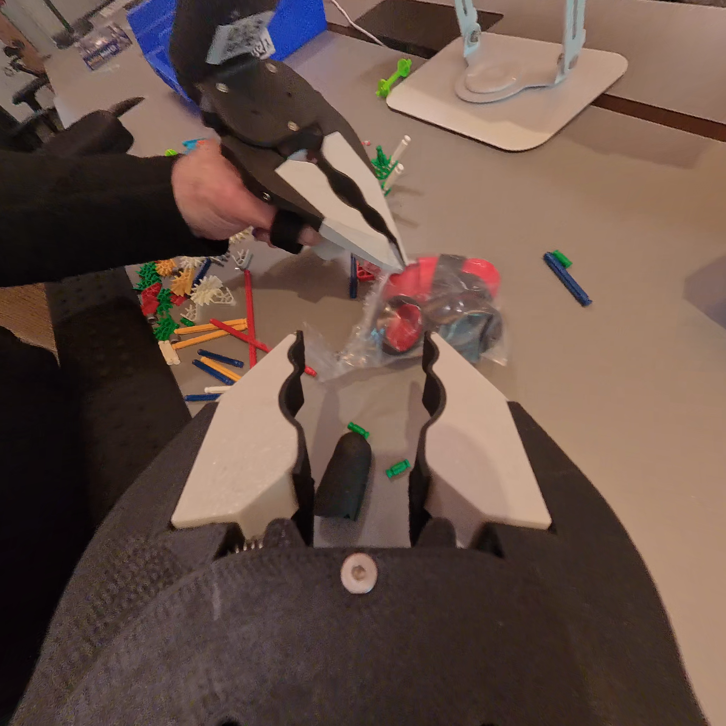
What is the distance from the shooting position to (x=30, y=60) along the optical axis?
5.830 ft

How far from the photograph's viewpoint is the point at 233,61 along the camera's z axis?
0.184 meters

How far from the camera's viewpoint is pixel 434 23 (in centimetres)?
45.6

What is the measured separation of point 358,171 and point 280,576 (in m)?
0.232

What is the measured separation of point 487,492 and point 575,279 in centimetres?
24.2

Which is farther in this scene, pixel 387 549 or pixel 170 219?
pixel 170 219

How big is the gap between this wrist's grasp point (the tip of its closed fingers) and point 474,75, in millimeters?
405

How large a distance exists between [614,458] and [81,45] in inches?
99.34

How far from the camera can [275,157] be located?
0.619ft

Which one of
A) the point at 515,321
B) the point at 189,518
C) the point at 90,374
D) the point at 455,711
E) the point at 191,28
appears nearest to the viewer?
the point at 455,711

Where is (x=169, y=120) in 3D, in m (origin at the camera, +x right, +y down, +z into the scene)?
(-0.354, -0.442, 0.556)

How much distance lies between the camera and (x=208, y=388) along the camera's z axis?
11.00 inches

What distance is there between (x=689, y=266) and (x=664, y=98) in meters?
0.199

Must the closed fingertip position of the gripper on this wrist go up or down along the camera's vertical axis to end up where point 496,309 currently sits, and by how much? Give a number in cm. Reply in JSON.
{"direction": "up", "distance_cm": 2.0}

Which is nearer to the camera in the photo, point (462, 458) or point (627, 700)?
point (627, 700)

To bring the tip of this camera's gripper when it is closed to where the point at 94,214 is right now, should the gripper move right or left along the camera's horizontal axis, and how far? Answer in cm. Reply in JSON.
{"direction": "left", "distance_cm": 21.5}

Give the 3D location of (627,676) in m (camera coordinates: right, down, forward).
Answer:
(0.035, 0.041, 0.040)

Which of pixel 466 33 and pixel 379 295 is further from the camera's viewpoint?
pixel 466 33

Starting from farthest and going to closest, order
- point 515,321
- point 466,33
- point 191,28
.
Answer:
point 466,33, point 515,321, point 191,28

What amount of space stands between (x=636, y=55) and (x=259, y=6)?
40.6 centimetres

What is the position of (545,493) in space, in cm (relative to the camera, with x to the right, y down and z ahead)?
(4.0, 2.8, 6.6)

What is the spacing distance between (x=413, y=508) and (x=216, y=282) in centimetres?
30.4

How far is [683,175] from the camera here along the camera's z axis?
0.252 m

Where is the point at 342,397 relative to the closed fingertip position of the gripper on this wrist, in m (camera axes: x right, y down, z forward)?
(-0.017, 0.044, 0.097)

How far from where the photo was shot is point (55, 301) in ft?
1.235

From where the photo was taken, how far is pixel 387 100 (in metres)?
0.398

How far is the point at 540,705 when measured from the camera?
0.123ft
